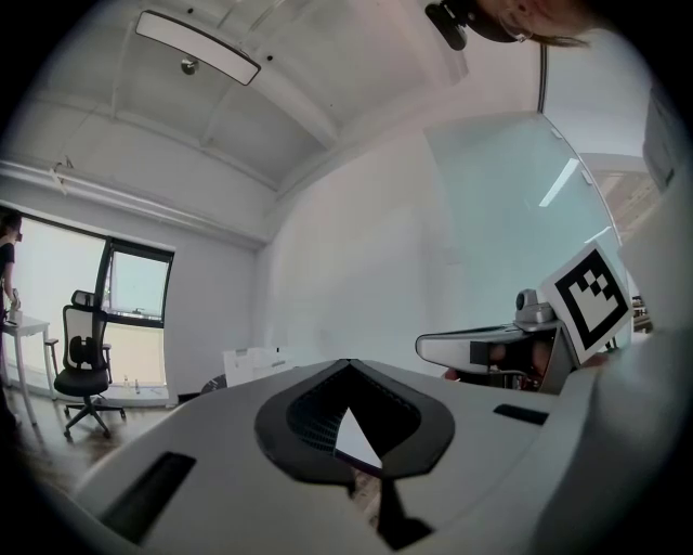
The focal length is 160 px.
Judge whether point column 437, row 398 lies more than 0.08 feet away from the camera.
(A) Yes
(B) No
A
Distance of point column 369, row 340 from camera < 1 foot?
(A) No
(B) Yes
A
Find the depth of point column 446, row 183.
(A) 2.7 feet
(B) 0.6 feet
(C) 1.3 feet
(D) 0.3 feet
A
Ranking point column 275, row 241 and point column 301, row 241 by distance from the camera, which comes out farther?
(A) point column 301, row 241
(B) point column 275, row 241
B
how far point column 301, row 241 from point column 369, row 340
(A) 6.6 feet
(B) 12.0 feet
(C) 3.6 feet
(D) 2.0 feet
C
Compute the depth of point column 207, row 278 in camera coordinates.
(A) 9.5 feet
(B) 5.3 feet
B
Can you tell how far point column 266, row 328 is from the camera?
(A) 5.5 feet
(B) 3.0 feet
A
